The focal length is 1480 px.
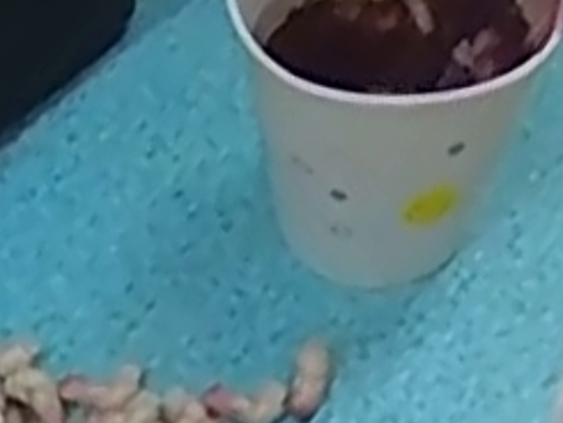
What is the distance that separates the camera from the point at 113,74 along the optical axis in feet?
1.375

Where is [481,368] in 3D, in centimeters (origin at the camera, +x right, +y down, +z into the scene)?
(5.0, 4.0, 36.9)

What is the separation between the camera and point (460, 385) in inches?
14.43

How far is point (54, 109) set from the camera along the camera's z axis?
1.355 feet

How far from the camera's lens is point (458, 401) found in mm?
364

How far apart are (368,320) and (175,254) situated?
53 mm

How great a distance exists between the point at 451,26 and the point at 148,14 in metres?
0.101

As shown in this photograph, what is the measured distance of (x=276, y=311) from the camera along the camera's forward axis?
0.376m

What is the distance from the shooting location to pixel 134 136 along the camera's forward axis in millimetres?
408

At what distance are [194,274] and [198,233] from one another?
0.014 metres

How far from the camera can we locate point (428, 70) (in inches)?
15.09

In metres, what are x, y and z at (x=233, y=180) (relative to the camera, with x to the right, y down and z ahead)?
(-0.013, -0.008, 0.401)

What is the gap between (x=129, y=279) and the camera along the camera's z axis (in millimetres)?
382

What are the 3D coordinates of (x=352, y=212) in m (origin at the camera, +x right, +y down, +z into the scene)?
(0.017, 0.000, 0.350)

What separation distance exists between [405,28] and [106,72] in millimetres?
91

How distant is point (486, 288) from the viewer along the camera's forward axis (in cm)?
38.3

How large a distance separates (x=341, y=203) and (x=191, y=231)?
0.190 ft

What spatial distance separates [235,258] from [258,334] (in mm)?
23
